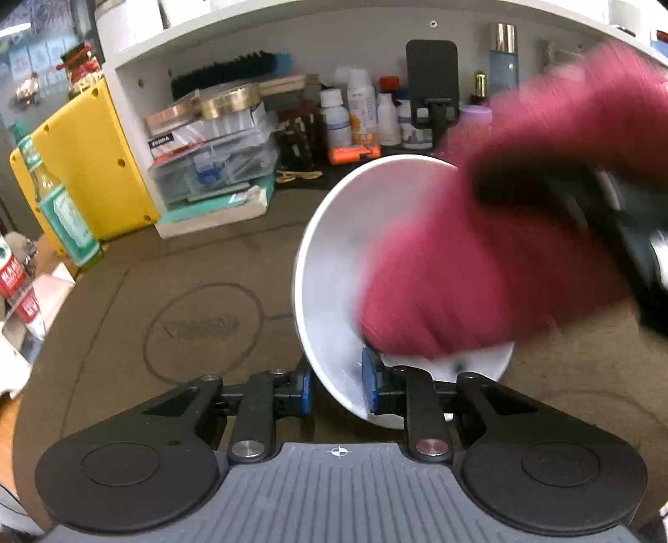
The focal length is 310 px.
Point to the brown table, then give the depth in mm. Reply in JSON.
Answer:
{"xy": [167, 293], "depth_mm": 263}

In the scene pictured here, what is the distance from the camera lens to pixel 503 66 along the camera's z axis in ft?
1.19

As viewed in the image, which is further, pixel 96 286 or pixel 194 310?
pixel 96 286

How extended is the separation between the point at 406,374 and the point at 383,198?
3.53 inches

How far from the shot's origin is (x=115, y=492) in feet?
0.12

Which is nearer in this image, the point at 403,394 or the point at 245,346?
the point at 403,394

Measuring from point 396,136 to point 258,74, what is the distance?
0.22 meters

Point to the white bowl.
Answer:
(334,267)

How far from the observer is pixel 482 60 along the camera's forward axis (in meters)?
0.39

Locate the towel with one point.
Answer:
(480, 267)

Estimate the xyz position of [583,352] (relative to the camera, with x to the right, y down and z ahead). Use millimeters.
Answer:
(165, 47, 162)

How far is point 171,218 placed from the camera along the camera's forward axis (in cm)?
33.9

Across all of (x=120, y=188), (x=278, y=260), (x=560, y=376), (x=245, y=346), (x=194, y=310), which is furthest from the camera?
(x=120, y=188)

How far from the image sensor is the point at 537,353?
0.17 m

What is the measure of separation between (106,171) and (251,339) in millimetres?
322

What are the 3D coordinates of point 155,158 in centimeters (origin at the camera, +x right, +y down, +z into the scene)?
(-24.2, -16.3, 33.0)

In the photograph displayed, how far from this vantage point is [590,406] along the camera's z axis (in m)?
0.13

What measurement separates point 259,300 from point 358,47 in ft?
1.36

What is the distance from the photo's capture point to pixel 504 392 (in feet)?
0.27

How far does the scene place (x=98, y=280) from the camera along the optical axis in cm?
29.8
